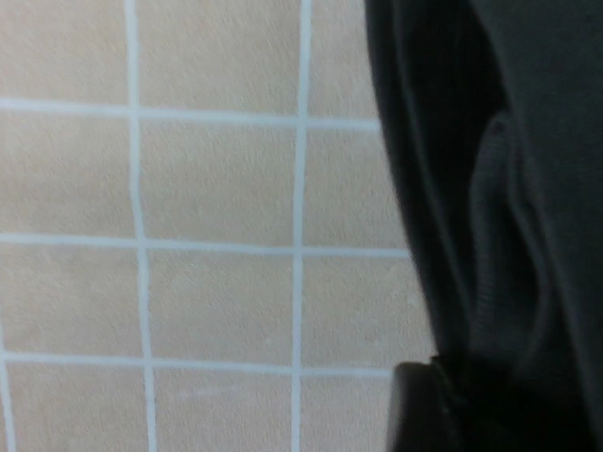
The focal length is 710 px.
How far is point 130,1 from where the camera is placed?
0.195 m

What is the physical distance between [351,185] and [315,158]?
0.044 ft

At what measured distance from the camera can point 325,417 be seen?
0.231 meters

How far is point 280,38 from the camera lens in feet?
0.646

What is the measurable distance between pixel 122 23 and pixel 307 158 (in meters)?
0.063

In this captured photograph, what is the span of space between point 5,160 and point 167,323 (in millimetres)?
69

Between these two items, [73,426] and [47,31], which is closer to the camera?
[47,31]

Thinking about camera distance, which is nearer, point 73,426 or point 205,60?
point 205,60

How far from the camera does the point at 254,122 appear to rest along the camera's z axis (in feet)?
0.669

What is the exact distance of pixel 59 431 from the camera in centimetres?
23.5

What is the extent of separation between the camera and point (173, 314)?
0.222 meters

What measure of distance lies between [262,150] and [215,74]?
0.025 meters

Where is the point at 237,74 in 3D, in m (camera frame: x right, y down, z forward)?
(-0.018, -0.043, 0.200)

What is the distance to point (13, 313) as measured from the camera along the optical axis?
22.3 centimetres

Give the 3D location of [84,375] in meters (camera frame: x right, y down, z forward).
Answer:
(-0.071, 0.049, 0.229)

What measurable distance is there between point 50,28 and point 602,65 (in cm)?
15.1

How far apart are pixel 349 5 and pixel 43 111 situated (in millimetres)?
92

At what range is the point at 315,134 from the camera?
20.5 centimetres

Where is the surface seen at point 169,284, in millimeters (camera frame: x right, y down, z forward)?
(-41, 18, 219)

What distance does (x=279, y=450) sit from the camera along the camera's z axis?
23.5 cm
